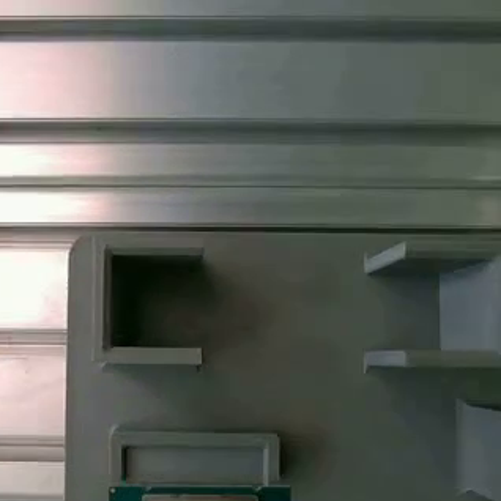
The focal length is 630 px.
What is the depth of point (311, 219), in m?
0.228
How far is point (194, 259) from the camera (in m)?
0.202
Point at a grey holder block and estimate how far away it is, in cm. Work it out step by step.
Pixel: (473, 311)
Edge pixels: (438, 241), (438, 367)
Span in the image = 367 − 241 = 126 px
Physical span ≈ 3.7 cm
Depth = focal length × physical span ÷ span in the image = 630 × 3.7 ÷ 126 = 18.5 cm
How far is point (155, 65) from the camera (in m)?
0.231
